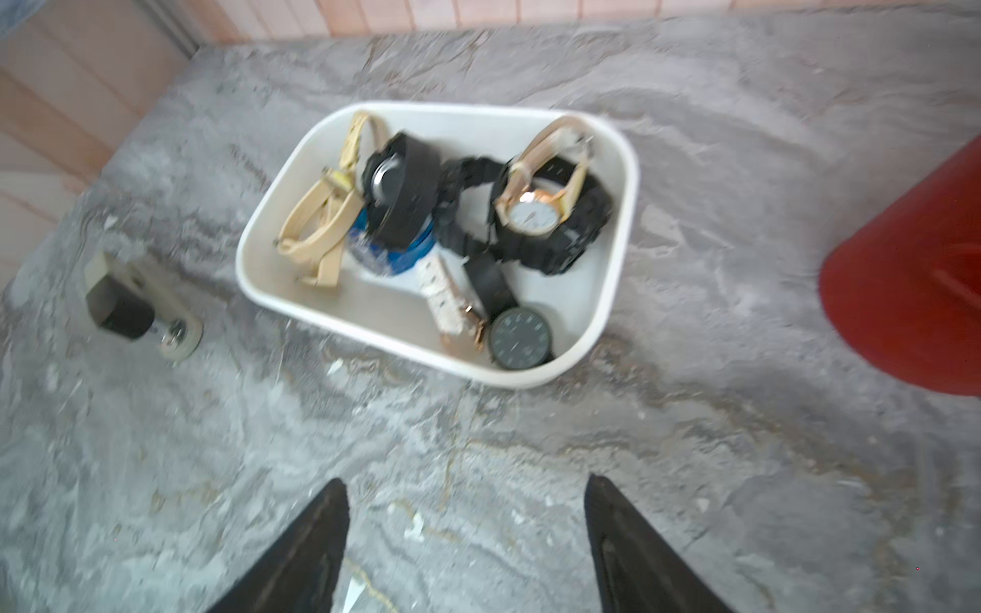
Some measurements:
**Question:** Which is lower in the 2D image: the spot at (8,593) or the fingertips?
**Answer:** The spot at (8,593).

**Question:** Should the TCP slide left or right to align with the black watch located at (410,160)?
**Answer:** Left.

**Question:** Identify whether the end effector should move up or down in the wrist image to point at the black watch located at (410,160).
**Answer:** Up.

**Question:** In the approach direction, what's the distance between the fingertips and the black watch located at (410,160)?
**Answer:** 15.9 cm.

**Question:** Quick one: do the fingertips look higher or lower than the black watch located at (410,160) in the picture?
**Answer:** Lower.

